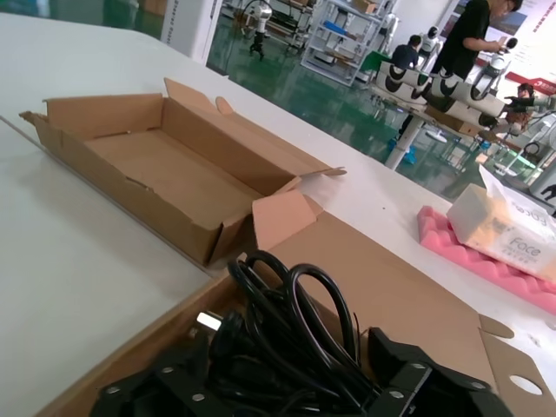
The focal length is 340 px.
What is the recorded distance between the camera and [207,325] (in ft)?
0.786

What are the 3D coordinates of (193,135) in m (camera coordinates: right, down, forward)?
(-0.125, -0.108, 0.492)

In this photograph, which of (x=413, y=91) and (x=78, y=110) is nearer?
(x=78, y=110)

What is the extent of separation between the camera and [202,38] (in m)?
2.301

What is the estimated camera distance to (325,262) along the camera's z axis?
1.156 ft

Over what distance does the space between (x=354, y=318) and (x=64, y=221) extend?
273mm

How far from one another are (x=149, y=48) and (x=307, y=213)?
70.9cm

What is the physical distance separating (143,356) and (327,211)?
34.6 centimetres

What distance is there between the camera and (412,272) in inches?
17.06

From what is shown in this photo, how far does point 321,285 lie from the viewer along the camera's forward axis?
0.998 feet

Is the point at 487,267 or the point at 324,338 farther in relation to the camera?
the point at 487,267

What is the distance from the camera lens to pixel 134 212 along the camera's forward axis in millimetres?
340

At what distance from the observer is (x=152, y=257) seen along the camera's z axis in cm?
31.2

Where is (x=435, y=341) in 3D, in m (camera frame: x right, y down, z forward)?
(0.144, 0.122, 0.312)

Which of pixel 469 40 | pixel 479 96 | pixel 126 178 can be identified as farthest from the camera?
pixel 469 40

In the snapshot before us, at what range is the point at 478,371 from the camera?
29.9 centimetres

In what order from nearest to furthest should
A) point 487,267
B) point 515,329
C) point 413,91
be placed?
point 515,329, point 487,267, point 413,91

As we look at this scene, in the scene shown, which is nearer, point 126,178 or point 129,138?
point 126,178

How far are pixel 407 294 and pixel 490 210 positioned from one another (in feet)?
0.700

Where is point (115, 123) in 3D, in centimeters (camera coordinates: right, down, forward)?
(-21.4, -11.2, 43.9)

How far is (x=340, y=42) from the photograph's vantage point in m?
5.523

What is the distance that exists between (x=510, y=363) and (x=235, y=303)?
0.273m

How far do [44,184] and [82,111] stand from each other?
10.5 cm
